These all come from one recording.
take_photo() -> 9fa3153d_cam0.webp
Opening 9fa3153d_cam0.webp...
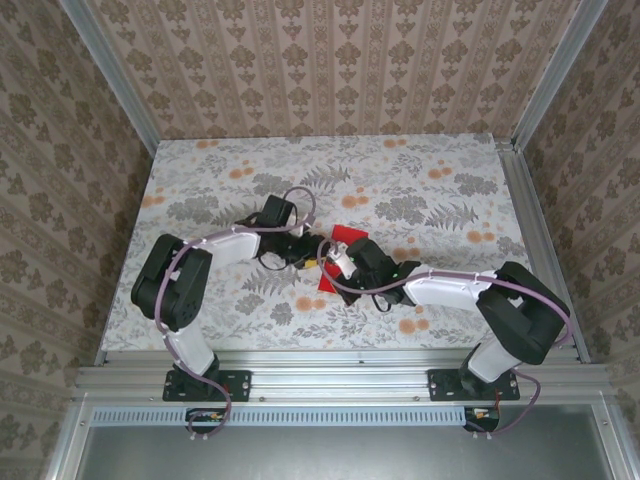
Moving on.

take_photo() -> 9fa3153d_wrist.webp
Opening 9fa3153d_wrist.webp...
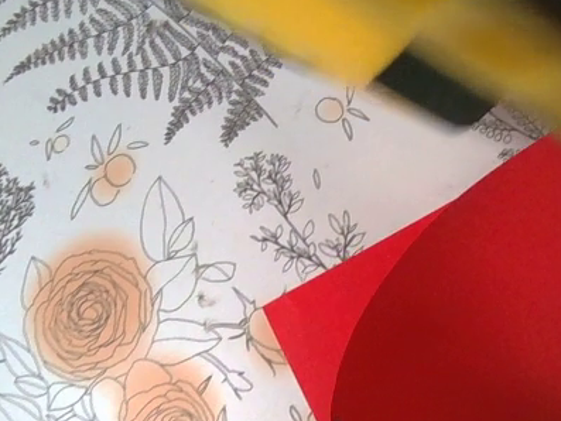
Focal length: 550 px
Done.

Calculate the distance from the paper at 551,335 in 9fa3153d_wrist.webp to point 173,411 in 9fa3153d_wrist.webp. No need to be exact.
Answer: Around 10 cm.
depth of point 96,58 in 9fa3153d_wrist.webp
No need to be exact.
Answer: Around 19 cm.
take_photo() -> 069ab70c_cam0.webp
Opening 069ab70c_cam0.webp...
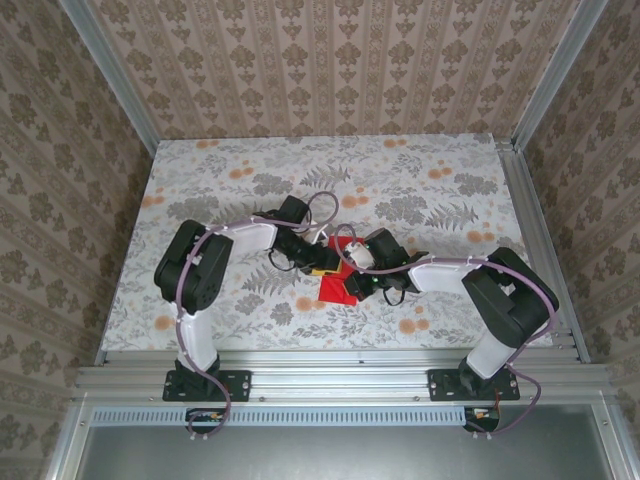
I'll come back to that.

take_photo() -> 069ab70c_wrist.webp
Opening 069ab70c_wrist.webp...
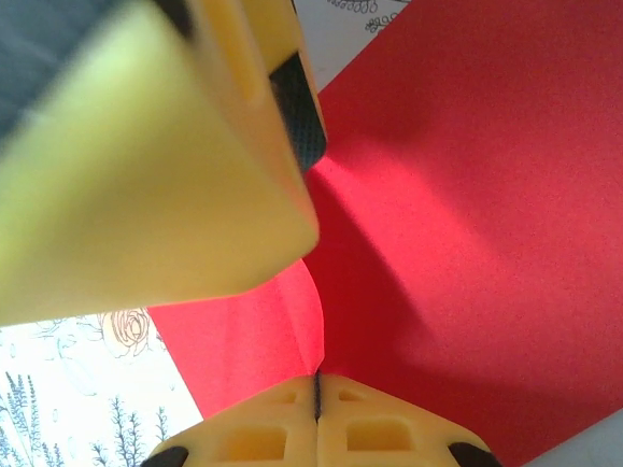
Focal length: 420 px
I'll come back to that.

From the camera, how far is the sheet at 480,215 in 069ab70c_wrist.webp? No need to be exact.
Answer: Around 9 cm.
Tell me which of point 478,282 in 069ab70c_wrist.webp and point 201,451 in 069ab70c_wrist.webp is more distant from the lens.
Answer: Point 478,282 in 069ab70c_wrist.webp.
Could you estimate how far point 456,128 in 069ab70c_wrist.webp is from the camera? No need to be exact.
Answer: Around 10 cm.
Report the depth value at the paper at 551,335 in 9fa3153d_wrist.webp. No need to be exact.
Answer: Around 13 cm.
